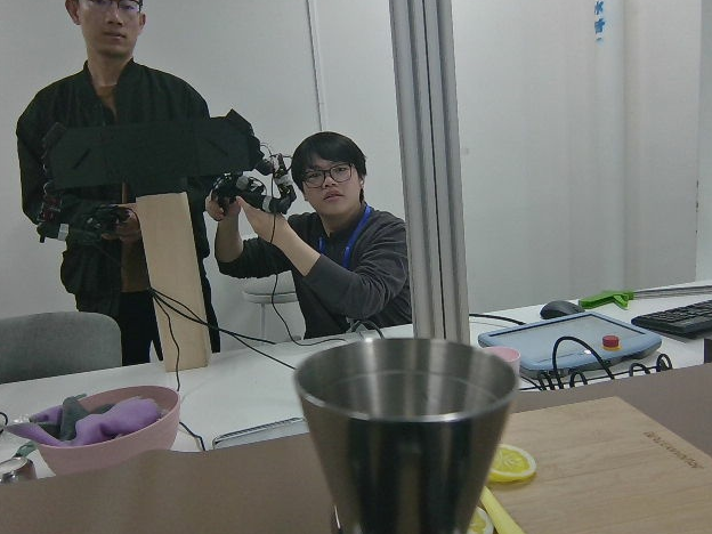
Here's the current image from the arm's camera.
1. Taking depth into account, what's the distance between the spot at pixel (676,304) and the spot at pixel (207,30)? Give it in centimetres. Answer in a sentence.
Measured in 3D, the distance from the spot at pixel (676,304) to the spot at pixel (207,30) is 204.1 centimetres.
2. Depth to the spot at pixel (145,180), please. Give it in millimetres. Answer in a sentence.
The spot at pixel (145,180) has a depth from the camera of 1114 millimetres.
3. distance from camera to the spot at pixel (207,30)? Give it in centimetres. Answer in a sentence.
In this image, the depth of the spot at pixel (207,30) is roughly 226.7 centimetres.
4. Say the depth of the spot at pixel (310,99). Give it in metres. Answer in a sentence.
Seen from the camera, the spot at pixel (310,99) lies at a depth of 2.399 metres.
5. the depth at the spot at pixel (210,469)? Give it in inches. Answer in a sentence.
The range from the camera to the spot at pixel (210,469) is 22.7 inches.
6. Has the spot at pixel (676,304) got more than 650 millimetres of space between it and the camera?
yes
